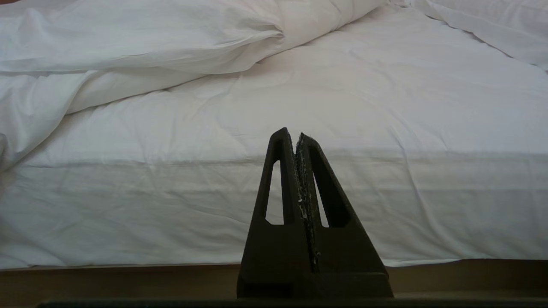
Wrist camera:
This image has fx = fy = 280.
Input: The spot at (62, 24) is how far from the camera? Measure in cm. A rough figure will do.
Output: 43
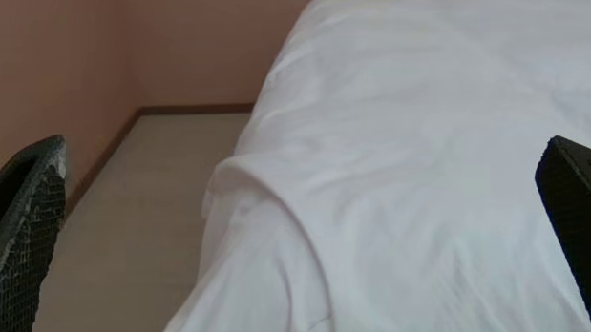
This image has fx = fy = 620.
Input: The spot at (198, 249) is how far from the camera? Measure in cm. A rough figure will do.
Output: 174
